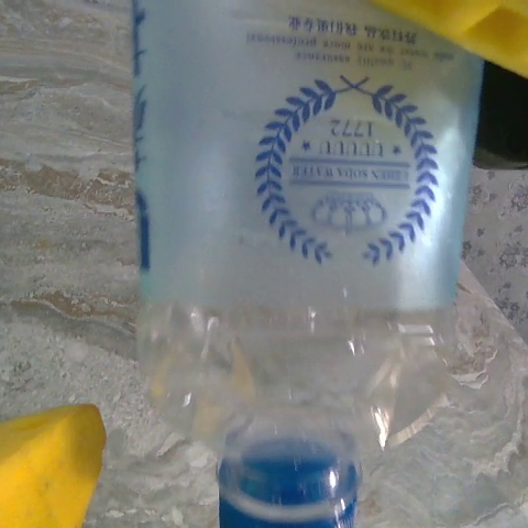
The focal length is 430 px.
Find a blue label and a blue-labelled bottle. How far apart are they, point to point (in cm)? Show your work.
Blue label: at (333, 175), depth ≈ 6.9 cm
Blue-labelled bottle: at (304, 127), depth ≈ 6.7 cm
Difference in the image plane ≈ 0.8 cm
Depth difference = 6.9 - 6.7 = 0.2 cm
Distance = sqrt(difference in the image plane^2 + depth difference^2) = sqrt(0.8^2 + 0.2^2) = 0.8 cm
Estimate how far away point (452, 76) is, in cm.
7.0
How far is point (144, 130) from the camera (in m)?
0.067
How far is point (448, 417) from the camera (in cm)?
39.6
